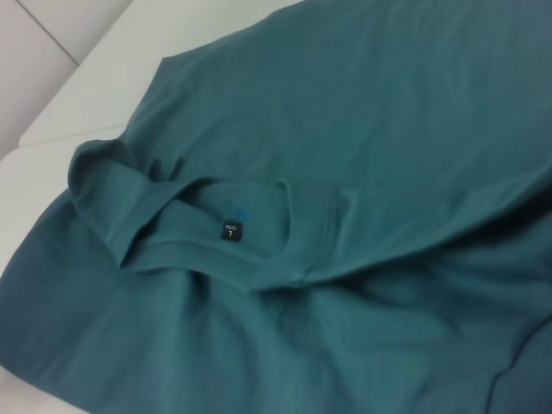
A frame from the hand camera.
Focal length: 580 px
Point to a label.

<231, 230>

